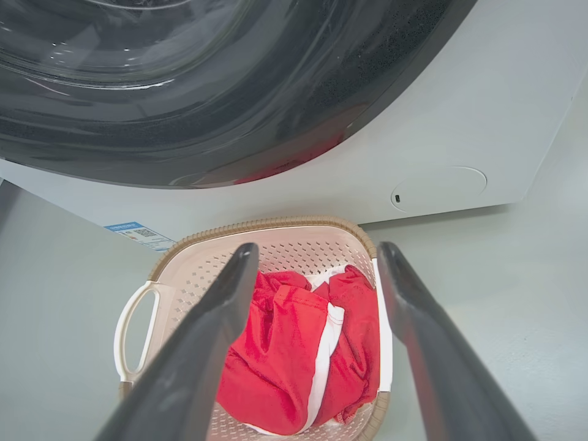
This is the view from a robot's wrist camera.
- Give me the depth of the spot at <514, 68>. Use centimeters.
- Maybe 22.2 centimeters.
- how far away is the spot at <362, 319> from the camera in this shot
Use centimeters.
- About 29.3 centimeters.
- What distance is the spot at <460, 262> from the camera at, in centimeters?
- Depth: 37.1 centimeters.
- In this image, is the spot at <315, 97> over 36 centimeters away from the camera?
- No
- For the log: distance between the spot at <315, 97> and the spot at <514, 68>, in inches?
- Best guess: 6.1 inches.
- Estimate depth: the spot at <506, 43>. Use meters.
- Close to 0.207 meters.
